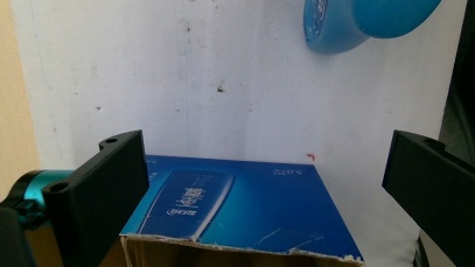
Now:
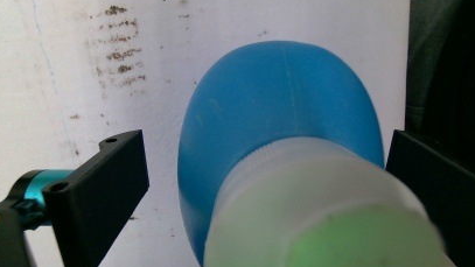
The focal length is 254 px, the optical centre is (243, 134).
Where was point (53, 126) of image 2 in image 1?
[174, 5]
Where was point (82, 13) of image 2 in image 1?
out of view
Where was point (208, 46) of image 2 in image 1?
out of view
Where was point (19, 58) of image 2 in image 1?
out of view
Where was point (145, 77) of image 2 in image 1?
out of view
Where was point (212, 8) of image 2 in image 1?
out of view
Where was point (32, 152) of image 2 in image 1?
[155, 25]
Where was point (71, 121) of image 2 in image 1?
[189, 2]
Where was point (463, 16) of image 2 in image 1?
out of view
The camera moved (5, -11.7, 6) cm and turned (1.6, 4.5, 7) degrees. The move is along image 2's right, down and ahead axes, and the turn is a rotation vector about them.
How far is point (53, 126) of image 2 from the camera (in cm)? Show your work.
Match in image 1: (174, 5)
Lens distortion: small
With the camera's turn undone = (174, 5) rotated by (-1.6, -4.5, -7) degrees = (138, 21)
Parallax in y = 21 − 126 = -105 px
Pixels from centre = 21 − 134 = -113 px
Depth = (focal length × move down − pixels from centre × move ahead) ÷ parallax = (254 × (-11.7) − (-113) × 6) ÷ (-105) = (-2971.8 − (-678)) ÷ (-105) = -2293.8 ÷ (-105) = 21.8 cm
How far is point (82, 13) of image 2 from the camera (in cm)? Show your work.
Match in image 1: out of view, so can't triangulate
Depth by eye ≈ 19.9 cm
